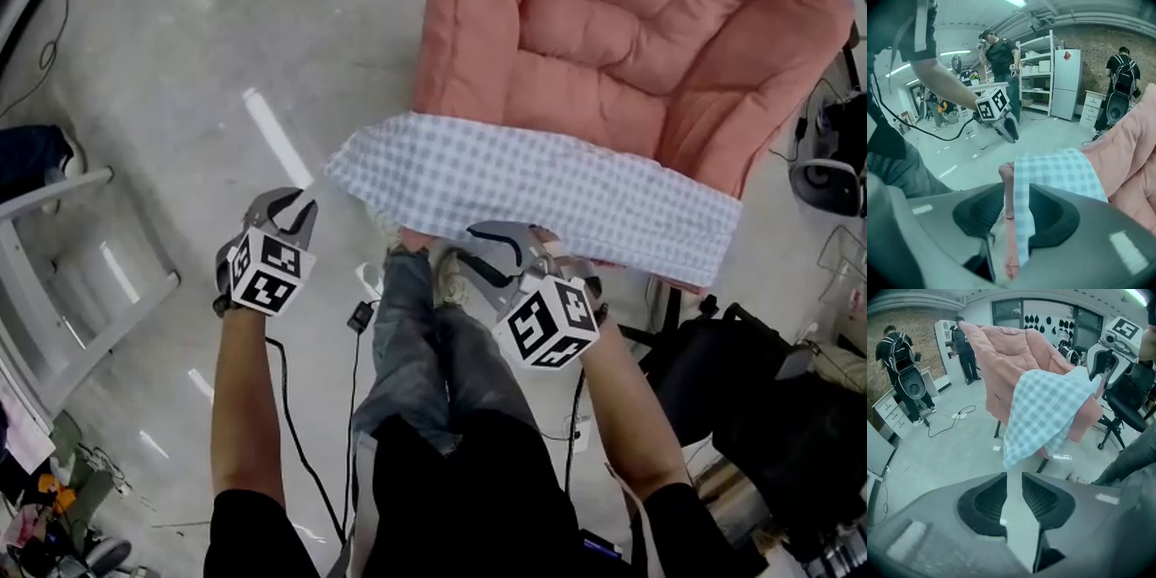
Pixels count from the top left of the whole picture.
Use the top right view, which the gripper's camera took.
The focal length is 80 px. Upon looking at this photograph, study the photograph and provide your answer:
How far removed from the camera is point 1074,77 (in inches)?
42.87

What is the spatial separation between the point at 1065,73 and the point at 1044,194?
6.838ft

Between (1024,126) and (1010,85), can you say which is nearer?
(1010,85)

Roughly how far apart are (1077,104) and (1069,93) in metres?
0.539

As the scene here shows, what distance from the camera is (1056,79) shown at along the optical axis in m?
1.365

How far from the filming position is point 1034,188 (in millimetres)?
97

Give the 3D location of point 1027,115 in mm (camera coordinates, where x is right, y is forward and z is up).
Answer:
(414, 2100, 759)

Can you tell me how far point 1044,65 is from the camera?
1.354m

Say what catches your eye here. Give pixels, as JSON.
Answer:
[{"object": "brick wall", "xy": [1101, 39]}]

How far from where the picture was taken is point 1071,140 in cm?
114.7

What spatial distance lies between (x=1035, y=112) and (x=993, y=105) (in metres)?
2.315

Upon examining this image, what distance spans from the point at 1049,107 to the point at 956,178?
2.224 meters

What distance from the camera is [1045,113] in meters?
2.101

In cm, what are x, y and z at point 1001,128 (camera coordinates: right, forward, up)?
(-3.4, 28.1, 5.4)

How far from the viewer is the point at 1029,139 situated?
128.6 centimetres

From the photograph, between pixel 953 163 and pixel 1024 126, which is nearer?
pixel 953 163

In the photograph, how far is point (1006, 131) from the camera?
0.289m
